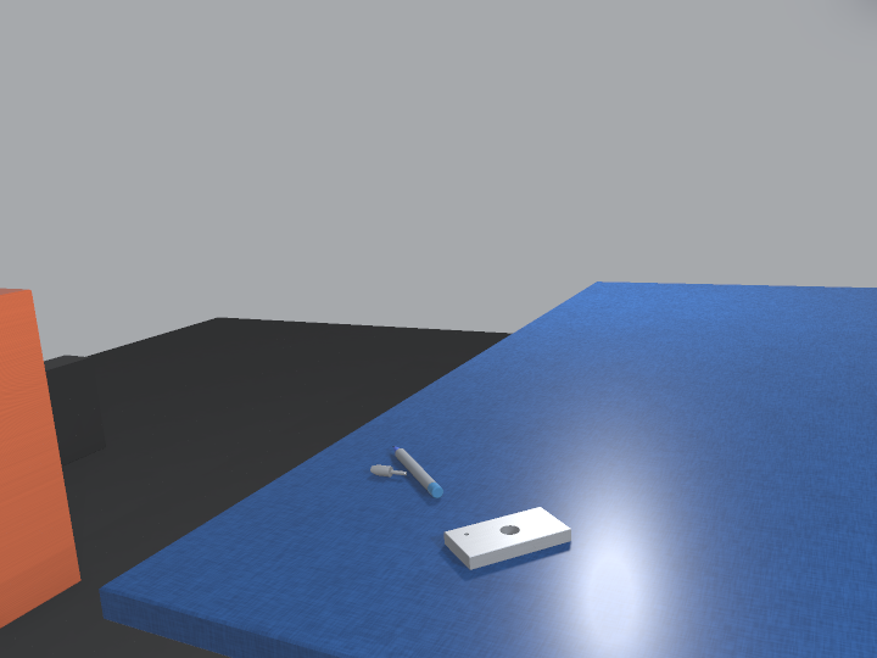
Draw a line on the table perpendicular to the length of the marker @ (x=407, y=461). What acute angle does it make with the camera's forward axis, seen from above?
69 deg

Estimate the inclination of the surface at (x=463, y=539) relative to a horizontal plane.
1 deg

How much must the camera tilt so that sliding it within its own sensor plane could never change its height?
77 deg

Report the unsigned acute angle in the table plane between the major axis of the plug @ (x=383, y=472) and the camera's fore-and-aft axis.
65 deg

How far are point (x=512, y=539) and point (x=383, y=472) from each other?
203 mm

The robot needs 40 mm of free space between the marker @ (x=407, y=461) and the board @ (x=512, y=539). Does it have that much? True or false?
true

